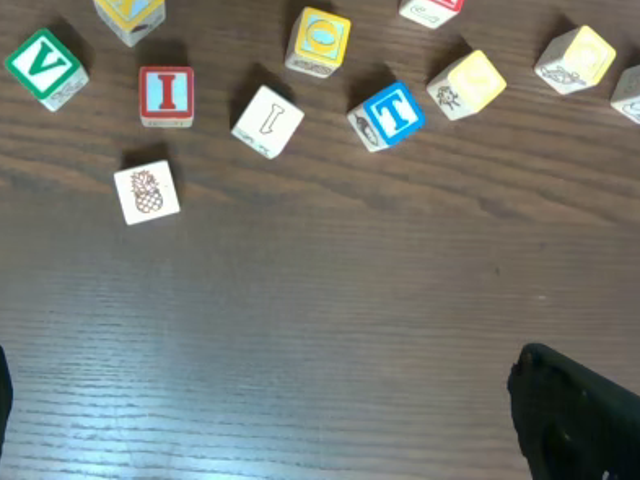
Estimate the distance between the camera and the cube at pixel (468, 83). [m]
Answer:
0.328 m
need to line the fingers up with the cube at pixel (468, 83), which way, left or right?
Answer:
right
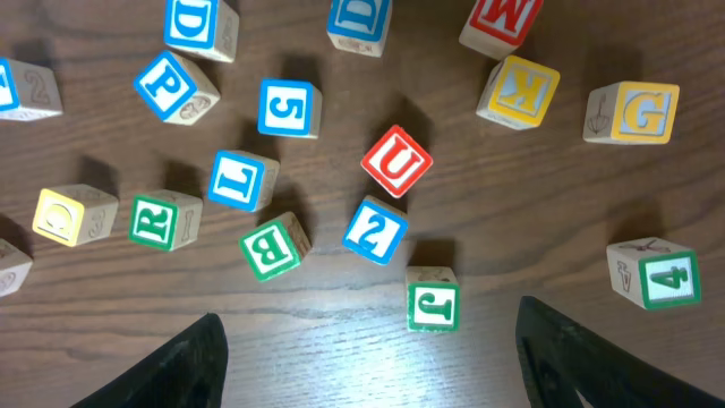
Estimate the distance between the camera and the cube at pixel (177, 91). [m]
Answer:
0.211 m
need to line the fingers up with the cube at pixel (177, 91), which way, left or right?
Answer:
left
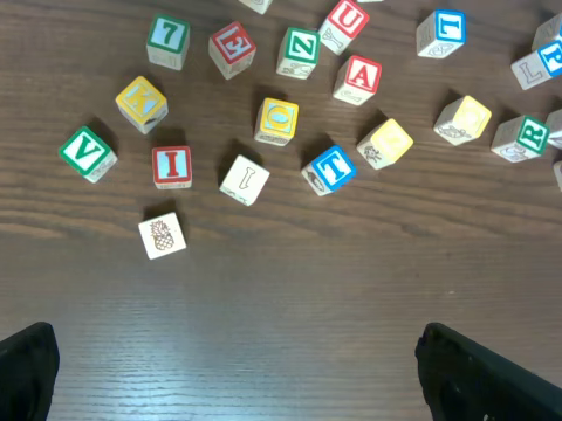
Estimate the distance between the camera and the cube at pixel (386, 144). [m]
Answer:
0.331 m
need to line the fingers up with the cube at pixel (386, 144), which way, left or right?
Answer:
right
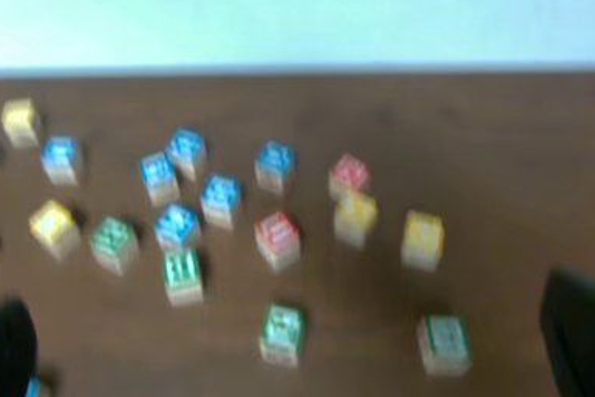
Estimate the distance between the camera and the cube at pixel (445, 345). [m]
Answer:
0.386 m
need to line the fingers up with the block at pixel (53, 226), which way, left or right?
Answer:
left
